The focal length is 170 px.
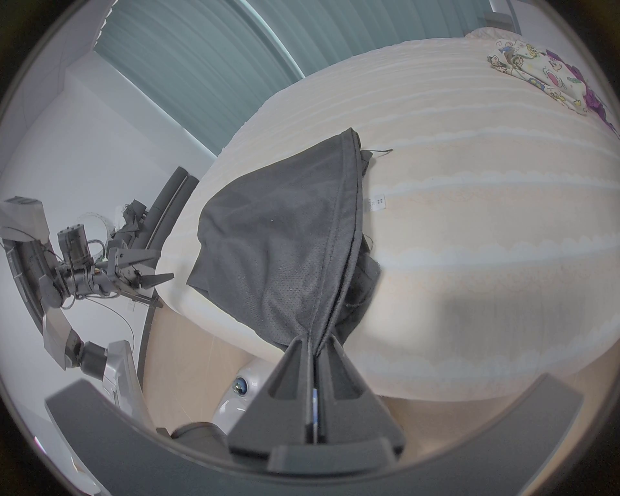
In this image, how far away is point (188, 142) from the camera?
1597 mm

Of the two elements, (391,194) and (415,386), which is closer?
(415,386)

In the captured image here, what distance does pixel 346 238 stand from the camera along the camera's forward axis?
0.11 metres

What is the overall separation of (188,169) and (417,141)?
237.8cm

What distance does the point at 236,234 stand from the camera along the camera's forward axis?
191 mm

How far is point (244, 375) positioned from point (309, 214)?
0.41m

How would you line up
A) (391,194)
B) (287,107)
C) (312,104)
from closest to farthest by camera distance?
(391,194), (312,104), (287,107)

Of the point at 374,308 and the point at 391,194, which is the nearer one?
the point at 374,308

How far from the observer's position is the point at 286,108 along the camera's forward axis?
51.1 centimetres

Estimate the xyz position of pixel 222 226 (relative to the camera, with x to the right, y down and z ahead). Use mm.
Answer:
(-122, -31, 218)

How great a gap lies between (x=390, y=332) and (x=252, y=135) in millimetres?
709

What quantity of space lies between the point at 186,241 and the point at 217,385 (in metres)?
0.77

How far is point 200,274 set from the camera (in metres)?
0.23

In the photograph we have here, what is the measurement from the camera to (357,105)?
0.856 ft

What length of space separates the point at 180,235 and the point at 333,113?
0.54 meters

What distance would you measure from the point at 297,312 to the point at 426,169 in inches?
6.92

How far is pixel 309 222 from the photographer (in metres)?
0.14

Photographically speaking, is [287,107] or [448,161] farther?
[287,107]

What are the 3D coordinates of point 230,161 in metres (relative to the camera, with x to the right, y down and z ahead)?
(-0.273, -0.301, 0.506)

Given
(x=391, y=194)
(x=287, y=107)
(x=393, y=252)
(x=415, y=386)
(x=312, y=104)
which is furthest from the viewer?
(x=287, y=107)

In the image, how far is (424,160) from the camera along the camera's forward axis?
14.1 centimetres

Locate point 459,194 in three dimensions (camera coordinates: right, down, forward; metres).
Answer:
(0.129, -0.046, 0.109)

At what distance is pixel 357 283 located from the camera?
0.11 m
